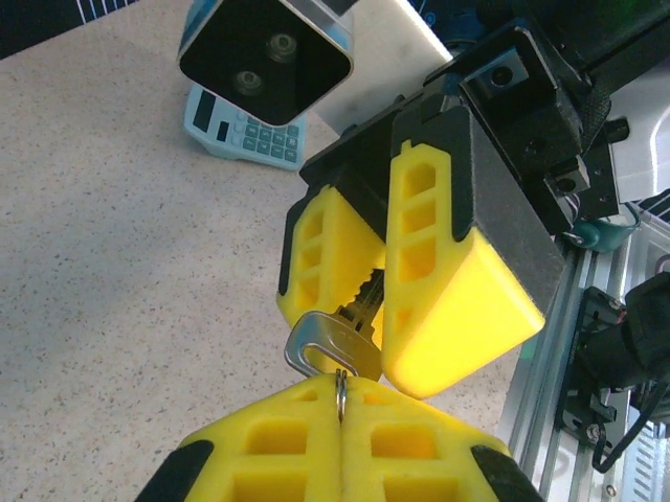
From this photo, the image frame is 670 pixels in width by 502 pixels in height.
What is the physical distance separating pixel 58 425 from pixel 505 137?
1.229 feet

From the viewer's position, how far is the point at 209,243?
43.1 cm

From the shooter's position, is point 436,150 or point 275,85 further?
point 275,85

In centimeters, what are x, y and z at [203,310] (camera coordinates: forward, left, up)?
(39.3, 12.7, -5.8)

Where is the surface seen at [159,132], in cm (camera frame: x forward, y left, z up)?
(49.0, 21.2, 14.3)

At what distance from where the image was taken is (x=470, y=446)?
62mm

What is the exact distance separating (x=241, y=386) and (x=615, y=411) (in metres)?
0.39

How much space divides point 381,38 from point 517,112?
48 mm

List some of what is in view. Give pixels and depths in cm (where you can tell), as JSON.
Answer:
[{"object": "light-blue calculator", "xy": [246, 132], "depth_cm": 49.3}, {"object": "keyring", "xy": [341, 395]}]

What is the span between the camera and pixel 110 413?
1.084 ft

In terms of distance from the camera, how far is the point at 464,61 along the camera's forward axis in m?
0.12

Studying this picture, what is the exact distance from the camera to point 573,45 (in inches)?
6.13

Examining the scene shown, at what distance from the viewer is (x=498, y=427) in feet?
1.32

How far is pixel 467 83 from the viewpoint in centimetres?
12.0

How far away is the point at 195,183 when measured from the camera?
46.5 centimetres

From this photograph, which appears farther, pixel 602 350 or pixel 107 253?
pixel 602 350

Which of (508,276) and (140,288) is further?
(140,288)

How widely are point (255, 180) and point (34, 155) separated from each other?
0.775ft
